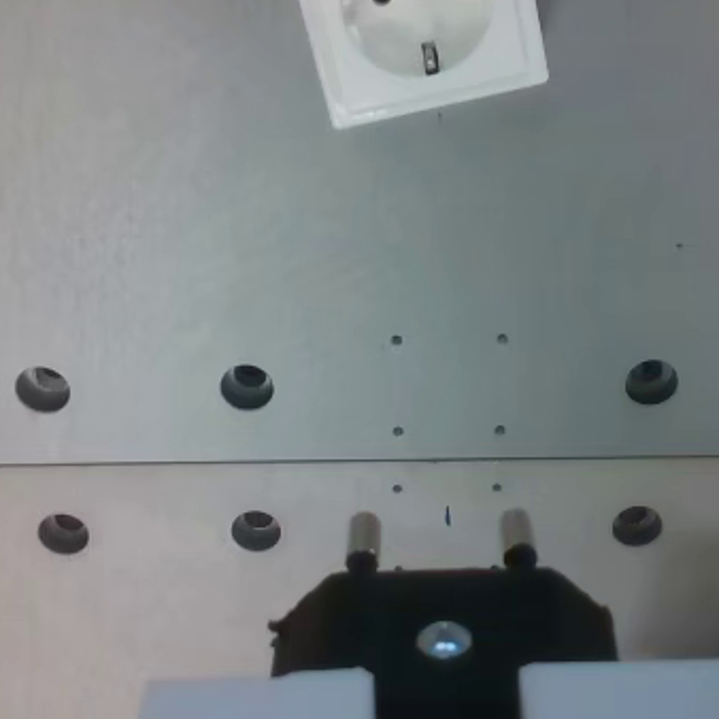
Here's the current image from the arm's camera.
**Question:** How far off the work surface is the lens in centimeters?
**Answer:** It's 39.0 centimetres up.

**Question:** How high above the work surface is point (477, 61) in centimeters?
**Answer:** It's 5.0 centimetres up.

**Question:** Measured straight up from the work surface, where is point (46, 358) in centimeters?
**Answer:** It's 0.0 centimetres up.

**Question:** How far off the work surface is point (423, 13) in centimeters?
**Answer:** Its height is 3.4 centimetres.

